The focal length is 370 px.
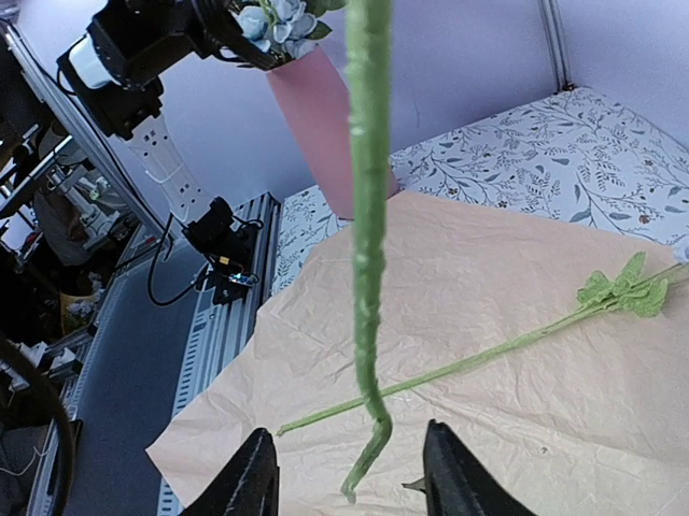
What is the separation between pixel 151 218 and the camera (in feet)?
2.693

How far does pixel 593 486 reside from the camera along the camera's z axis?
20.7cm

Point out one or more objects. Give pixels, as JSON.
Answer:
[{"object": "stem", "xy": [368, 215]}]

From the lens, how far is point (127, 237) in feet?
4.038

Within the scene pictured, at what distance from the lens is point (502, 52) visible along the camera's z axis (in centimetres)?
63.9

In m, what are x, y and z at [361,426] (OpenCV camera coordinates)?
(0.015, 0.172, 0.344)

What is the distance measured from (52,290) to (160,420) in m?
3.051

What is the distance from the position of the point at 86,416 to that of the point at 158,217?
1.661 feet

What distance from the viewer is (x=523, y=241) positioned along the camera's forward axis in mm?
416

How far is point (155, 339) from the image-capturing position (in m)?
0.614

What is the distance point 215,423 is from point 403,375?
23.5cm

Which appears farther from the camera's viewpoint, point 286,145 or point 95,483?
point 286,145

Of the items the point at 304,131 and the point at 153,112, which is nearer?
the point at 153,112

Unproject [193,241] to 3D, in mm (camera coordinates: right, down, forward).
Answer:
(-255, -24, 576)

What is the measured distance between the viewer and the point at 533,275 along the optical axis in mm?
379

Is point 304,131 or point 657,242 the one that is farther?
point 304,131

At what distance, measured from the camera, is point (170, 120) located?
0.689 m

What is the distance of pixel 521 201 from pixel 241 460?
0.494 metres
